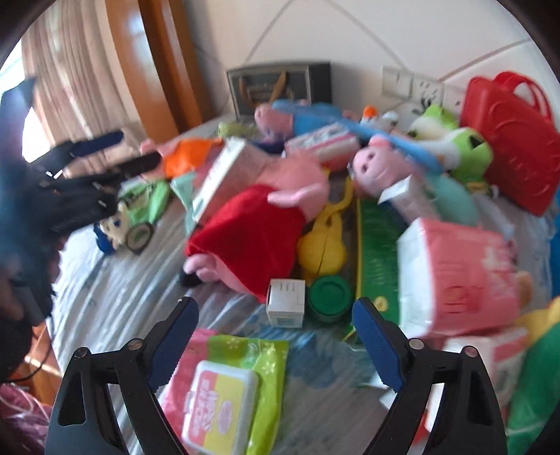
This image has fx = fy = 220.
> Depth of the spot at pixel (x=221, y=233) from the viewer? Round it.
17 cm
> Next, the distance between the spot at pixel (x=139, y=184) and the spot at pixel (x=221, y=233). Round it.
36 cm
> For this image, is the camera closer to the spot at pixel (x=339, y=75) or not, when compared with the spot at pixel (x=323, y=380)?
No
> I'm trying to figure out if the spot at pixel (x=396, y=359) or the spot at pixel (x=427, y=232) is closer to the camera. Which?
The spot at pixel (x=396, y=359)
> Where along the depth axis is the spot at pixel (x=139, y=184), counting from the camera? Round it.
39 cm
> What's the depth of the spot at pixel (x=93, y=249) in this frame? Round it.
33 cm
